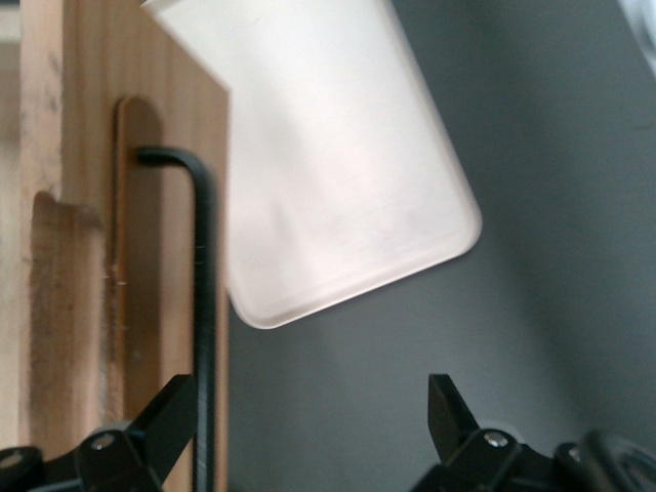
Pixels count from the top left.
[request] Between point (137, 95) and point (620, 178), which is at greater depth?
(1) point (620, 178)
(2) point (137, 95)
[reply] 1
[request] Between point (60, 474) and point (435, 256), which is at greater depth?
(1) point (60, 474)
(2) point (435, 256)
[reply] 2
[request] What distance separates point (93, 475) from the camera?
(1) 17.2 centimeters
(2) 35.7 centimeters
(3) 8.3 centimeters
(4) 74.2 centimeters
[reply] 3
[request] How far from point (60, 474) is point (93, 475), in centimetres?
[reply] 1.9 centimeters
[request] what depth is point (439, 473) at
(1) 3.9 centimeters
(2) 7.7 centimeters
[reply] 2
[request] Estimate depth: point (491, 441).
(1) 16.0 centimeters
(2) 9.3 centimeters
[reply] 2
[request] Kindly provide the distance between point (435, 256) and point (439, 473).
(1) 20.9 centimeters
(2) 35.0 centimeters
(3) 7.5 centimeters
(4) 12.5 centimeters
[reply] 2
